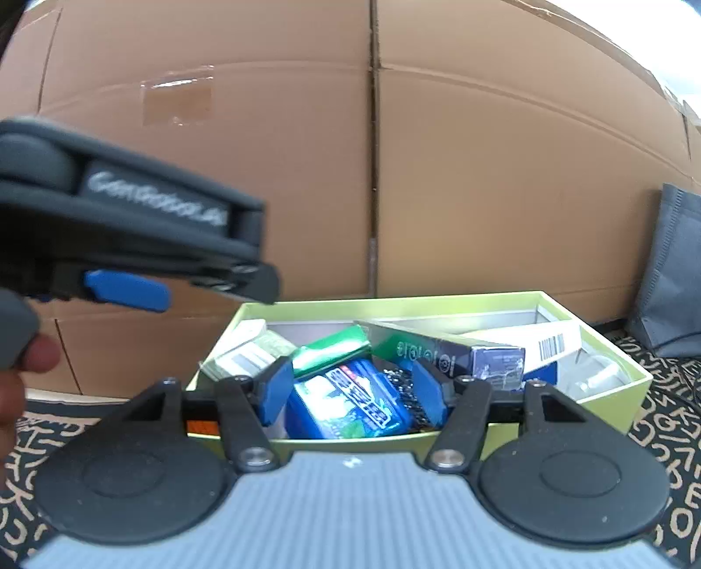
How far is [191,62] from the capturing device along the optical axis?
0.203m

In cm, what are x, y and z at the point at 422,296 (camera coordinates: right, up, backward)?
(6.9, -0.7, -31.8)

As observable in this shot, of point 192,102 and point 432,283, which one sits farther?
point 432,283

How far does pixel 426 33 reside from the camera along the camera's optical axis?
9.31 inches

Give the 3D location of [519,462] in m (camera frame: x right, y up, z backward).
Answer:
(0.033, -0.035, -0.052)

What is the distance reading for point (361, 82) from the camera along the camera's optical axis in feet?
0.811

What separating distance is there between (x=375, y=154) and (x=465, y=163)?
0.090 metres

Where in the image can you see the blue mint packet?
[351, 409]

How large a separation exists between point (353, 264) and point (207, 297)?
138 mm

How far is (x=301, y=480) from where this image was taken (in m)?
0.051

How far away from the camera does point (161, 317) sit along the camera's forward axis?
10.33 inches

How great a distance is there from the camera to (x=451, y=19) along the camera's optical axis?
0.768 ft

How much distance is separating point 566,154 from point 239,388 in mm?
411

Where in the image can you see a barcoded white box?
(543,346)

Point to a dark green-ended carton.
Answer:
(443, 350)

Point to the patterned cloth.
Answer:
(666, 442)

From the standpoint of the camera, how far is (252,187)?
0.255m

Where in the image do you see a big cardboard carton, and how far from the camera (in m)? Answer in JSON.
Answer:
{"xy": [482, 175], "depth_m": 0.292}

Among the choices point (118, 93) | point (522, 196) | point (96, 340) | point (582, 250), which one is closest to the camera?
point (118, 93)

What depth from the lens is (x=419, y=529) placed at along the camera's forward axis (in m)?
0.040

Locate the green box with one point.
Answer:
(631, 407)

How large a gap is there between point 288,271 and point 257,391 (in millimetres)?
199

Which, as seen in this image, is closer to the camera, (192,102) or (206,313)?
(192,102)
